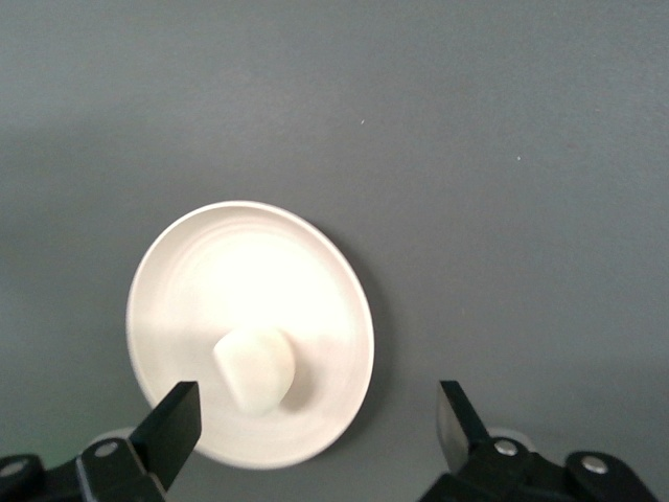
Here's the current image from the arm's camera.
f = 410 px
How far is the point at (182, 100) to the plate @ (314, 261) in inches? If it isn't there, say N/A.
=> 6.5 in
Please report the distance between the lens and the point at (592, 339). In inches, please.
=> 10.2 in
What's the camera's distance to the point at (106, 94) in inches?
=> 13.2 in
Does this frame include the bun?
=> yes
